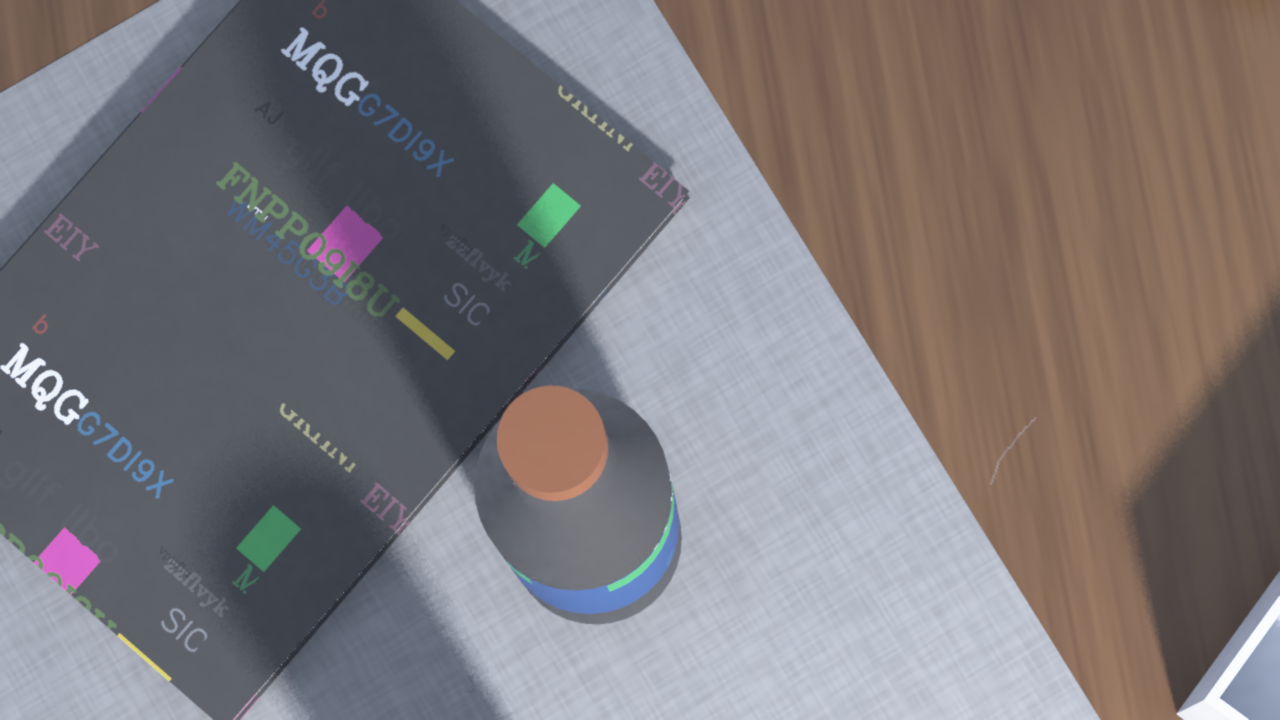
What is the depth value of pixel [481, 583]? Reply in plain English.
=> About 108.7 cm from the camera.
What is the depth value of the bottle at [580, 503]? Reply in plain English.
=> About 89.1 cm from the camera.
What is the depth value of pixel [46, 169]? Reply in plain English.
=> About 111.9 cm from the camera.
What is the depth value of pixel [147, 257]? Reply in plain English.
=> About 110.0 cm from the camera.
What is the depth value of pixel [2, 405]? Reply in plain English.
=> About 109.3 cm from the camera.
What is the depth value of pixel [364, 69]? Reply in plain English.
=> About 110.9 cm from the camera.
